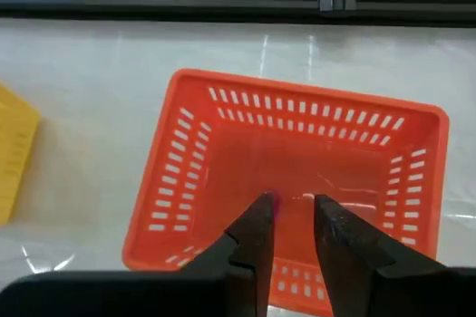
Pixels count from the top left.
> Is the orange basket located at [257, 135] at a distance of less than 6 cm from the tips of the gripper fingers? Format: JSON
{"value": false}
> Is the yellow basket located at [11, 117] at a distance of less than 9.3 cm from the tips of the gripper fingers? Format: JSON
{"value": false}
